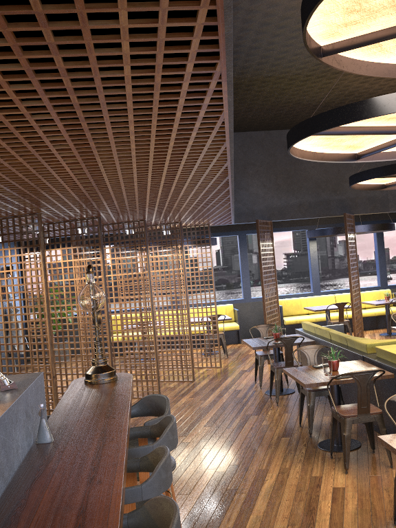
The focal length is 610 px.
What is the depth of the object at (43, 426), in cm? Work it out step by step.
Endpoints: (42, 404), (42, 443)
Actual size ≈ 21.4 cm
Size in pixels = 443 - 404 = 39 px
Depth = focal length * actual size / size in pixels = 610 * 21.4 / 39 = 334.7 cm
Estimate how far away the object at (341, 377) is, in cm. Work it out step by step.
Endpoints: (328, 377), (350, 376)
Actual size ≈ 21.2 cm
Size in pixels = sqrt((350 - 328)^2 + (377 - 376)^2) = 22 px
Depth = focal length * actual size / size in pixels = 610 * 21.2 / 22 = 587.8 cm
